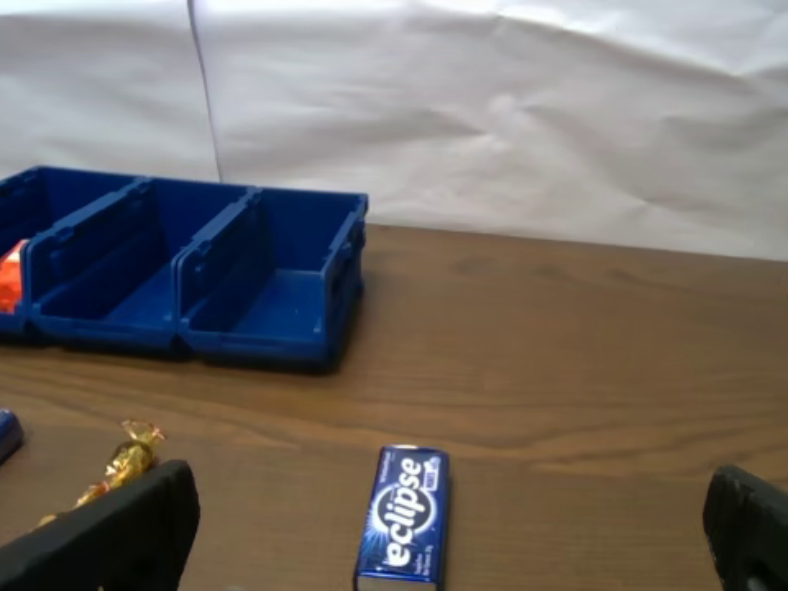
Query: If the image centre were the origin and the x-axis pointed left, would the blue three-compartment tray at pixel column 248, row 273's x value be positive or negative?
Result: positive
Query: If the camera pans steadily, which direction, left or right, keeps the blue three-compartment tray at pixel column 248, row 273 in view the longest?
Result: left
